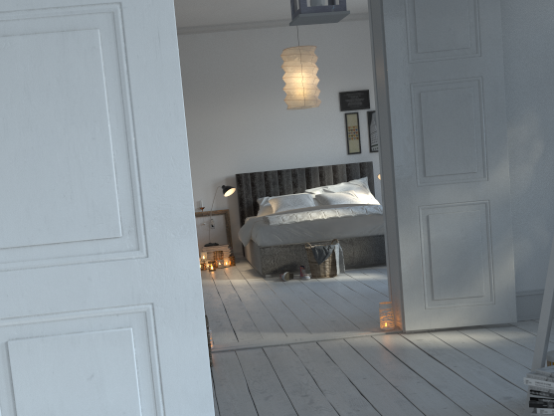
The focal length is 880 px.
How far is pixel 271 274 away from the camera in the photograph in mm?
8733

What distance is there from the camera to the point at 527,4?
17.8 ft

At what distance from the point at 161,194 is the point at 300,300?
16.6 feet

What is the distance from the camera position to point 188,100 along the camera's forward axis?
10761mm

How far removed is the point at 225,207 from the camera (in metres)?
10.9

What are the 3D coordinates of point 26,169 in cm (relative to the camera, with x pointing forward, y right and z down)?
(210, -60, -9)

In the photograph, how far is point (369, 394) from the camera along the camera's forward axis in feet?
13.2

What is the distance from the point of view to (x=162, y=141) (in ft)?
7.00

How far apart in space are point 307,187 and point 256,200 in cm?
65

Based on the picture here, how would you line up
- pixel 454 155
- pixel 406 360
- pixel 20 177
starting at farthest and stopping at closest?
1. pixel 454 155
2. pixel 406 360
3. pixel 20 177

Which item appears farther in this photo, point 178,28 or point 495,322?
point 178,28

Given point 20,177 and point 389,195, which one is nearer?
point 20,177

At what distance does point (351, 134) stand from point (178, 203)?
897cm

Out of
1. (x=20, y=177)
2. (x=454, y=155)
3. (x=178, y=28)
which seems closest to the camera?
(x=20, y=177)

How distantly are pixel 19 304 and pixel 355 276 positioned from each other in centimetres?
634

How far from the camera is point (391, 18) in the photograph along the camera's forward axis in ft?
17.2

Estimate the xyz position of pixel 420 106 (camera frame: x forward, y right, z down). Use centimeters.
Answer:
(528, 84, -59)

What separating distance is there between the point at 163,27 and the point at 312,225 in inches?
264

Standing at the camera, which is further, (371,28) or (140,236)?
(371,28)

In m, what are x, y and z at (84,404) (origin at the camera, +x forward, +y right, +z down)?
(2.13, -0.48, 0.48)

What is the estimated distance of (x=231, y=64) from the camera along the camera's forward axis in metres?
10.8

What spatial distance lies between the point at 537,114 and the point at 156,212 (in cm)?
386

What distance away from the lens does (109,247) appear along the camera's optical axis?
2.14m
